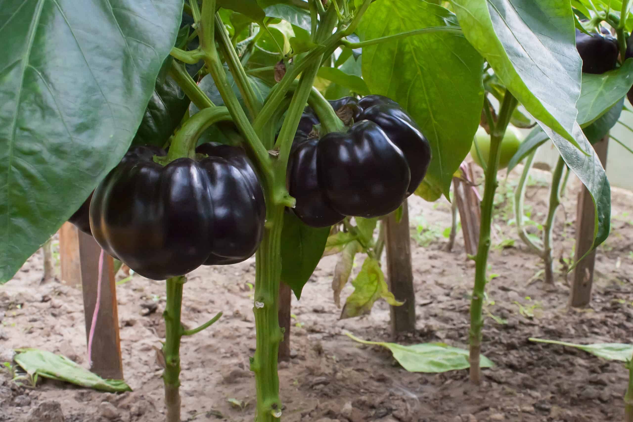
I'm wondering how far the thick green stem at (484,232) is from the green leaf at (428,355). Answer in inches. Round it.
6 inches
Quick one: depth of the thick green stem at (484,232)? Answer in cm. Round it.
69 centimeters
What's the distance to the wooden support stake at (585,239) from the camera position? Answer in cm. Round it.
90 centimeters
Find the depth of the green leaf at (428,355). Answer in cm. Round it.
78 centimeters
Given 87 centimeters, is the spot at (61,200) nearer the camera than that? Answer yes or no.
yes
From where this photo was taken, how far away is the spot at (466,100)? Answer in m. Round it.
0.54 meters
